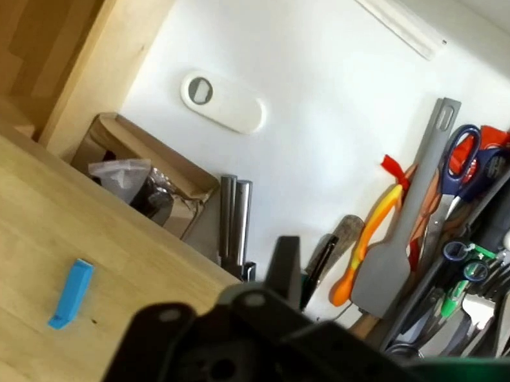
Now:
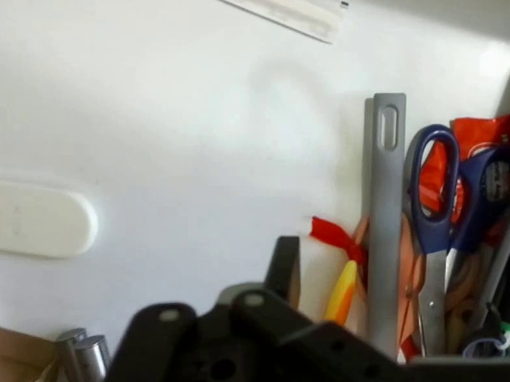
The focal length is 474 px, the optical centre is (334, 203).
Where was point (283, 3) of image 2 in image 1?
[411, 30]
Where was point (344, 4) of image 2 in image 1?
[444, 41]
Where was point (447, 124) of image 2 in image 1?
[479, 126]
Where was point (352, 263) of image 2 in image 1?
[399, 186]
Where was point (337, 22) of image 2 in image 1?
[437, 50]
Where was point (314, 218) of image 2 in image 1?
[386, 155]
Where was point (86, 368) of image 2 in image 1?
[239, 194]
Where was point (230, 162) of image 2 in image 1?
[350, 109]
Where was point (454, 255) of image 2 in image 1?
[458, 200]
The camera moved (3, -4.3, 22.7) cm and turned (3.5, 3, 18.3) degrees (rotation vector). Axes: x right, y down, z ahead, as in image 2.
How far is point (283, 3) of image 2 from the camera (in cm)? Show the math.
In image 1: (411, 30)
Lens distortion: small
Without the rotation = (411, 30) rotated by (-3.5, -3, -18.3) degrees = (333, 51)
Parallax in x = 333 - 283 = 50 px
Pixels from centre = 333 - 334 = -1 px
Depth = (focal length * move right - pixels from centre * move ahead) / parallax = (474 * 3 - (-1) * 22.7) / 50 = (1422 - (-22.7)) / 50 = 1444.7 / 50 = 28.9 cm
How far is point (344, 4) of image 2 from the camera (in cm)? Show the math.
In image 1: (444, 41)
Lens distortion: small
Without the rotation = (444, 41) rotated by (-3.5, -3, -18.3) degrees = (367, 52)
Parallax in y = 52 - 4 = 48 px
Pixels from centre = 52 - 203 = -151 px
Depth = (focal length * move down - pixels from centre * move ahead) / parallax = (474 * (-4.3) - (-151) * 22.7) / 48 = (-2038.2 - (-3427.7)) / 48 = 1389.5 / 48 = 28.9 cm
